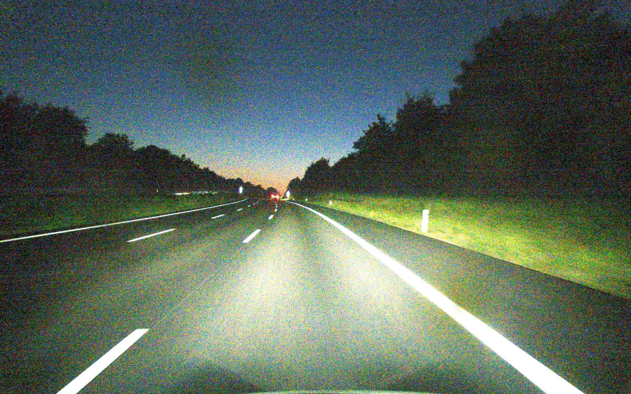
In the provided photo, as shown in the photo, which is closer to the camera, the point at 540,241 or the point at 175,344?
the point at 175,344

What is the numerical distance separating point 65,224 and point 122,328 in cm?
2084

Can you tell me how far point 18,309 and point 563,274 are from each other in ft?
32.3

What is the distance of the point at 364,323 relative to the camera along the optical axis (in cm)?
648

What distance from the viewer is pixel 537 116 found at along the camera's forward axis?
2337 cm

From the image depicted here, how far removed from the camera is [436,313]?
7118 millimetres

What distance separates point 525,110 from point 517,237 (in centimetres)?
1143

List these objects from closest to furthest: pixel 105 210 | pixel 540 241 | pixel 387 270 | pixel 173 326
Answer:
pixel 173 326, pixel 387 270, pixel 540 241, pixel 105 210

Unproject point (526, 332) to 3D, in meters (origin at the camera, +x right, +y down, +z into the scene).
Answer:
(2.37, 1.52, 6.10)

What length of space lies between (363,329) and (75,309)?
3873 millimetres

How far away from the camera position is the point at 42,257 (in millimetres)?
12724

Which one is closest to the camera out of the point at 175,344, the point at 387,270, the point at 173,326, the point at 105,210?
the point at 175,344

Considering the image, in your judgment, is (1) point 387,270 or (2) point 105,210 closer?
(1) point 387,270

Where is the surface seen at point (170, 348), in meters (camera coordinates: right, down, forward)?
(-1.54, 1.51, 5.43)

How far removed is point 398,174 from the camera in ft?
165

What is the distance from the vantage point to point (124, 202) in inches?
1402

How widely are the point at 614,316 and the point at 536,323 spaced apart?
1.26 meters

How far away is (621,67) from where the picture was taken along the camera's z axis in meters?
17.8

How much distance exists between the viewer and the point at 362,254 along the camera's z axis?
14049 mm

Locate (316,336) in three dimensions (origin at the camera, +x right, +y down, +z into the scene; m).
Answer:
(-0.04, 1.50, 5.86)

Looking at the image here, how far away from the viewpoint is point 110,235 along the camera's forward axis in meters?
19.9

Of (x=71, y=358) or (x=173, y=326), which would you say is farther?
(x=173, y=326)

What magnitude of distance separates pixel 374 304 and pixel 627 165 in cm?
1077
